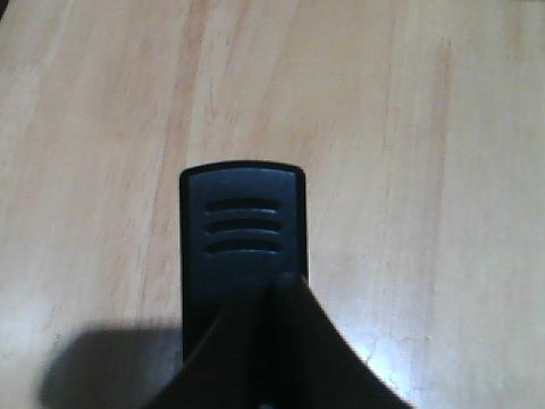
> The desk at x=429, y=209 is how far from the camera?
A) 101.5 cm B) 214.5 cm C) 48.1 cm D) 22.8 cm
D)
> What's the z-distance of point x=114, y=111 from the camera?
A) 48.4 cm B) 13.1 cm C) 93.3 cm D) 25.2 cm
D)
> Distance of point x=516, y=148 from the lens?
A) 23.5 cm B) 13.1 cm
A)
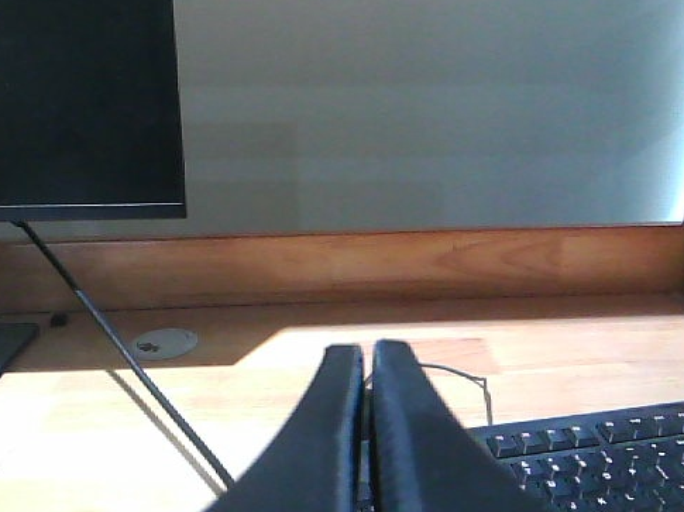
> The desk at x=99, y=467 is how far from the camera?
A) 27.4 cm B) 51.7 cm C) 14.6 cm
B)
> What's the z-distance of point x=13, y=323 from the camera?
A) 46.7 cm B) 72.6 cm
B)
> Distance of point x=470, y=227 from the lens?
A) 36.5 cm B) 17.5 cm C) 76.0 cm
C)
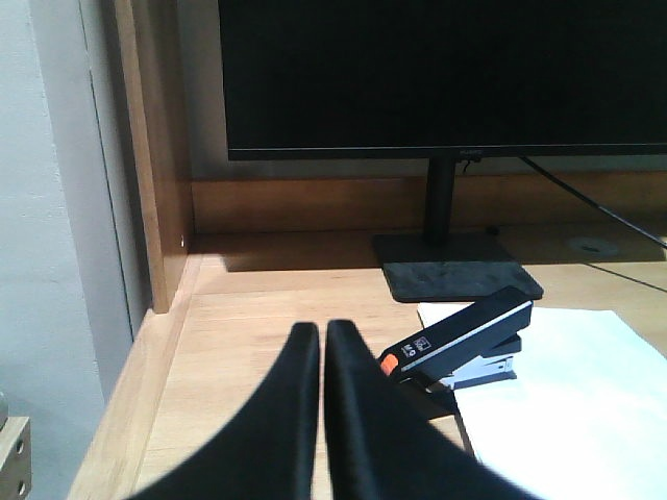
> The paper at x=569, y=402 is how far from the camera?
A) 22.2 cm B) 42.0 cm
B)
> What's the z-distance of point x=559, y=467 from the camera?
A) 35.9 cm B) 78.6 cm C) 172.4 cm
A)
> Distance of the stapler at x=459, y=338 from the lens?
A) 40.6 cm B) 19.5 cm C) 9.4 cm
A)
